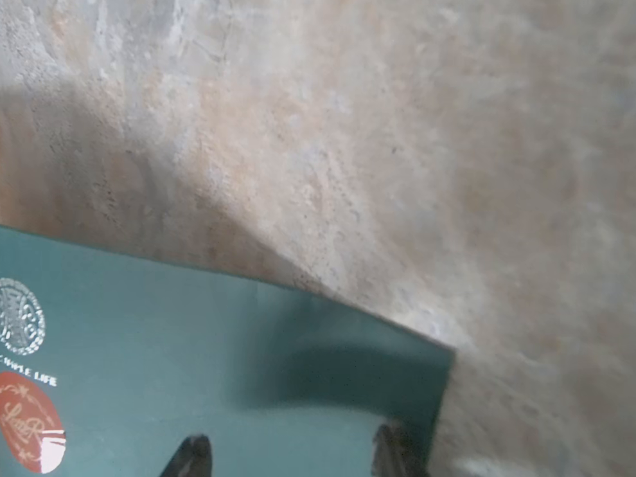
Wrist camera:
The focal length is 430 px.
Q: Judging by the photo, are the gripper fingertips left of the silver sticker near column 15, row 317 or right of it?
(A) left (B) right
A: (B) right
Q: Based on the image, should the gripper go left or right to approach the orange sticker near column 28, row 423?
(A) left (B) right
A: (A) left
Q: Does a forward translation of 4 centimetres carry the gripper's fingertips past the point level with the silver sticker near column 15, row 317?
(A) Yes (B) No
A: (B) No
